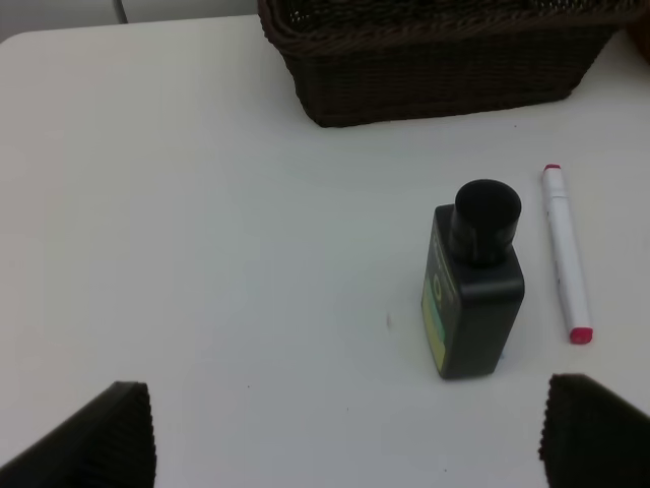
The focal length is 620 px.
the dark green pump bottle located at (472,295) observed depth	326 mm.
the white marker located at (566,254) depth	448 mm.
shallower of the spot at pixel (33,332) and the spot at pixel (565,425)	The spot at pixel (565,425).
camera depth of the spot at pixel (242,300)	453 mm.
